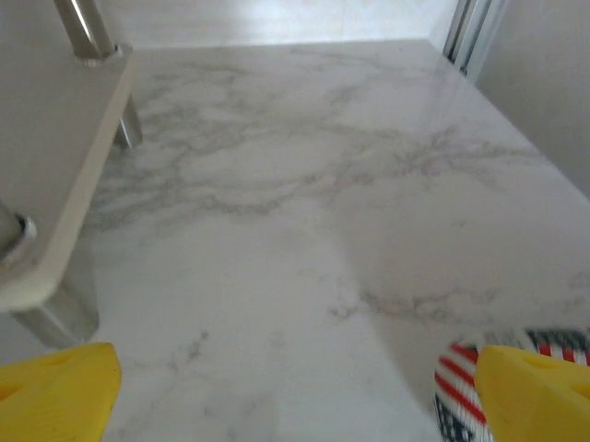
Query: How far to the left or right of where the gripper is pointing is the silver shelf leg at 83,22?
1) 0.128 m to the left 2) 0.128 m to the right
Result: 1
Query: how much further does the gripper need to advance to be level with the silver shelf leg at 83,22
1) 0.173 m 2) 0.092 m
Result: 1
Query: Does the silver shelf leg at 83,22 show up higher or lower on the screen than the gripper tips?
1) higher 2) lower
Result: 1
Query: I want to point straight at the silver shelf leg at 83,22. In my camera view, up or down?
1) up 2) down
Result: 1
